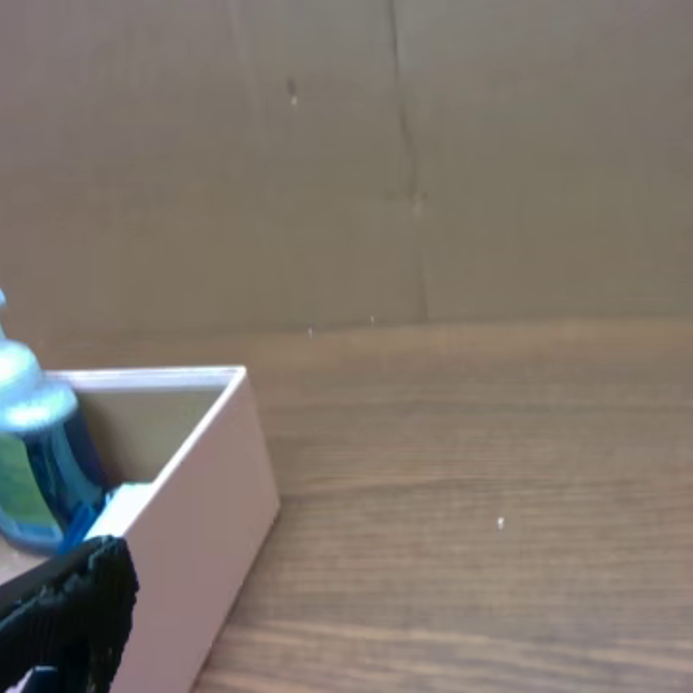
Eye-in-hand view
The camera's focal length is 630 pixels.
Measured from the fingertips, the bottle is 0.329 meters away.
